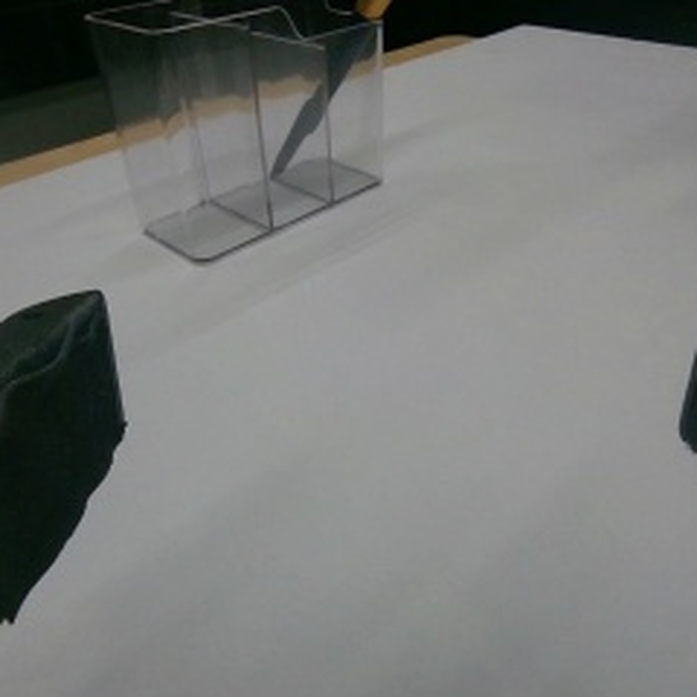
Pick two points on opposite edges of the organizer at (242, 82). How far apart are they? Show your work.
Physical size ≈ 13.3 cm
Edge pixels: (119, 145), (378, 80)
Size in the image = sqrt((378 - 119)^2 + (145 - 80)^2) = 267 px
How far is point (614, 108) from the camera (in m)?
0.47
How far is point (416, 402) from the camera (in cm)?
21.7
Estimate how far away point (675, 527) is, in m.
0.17
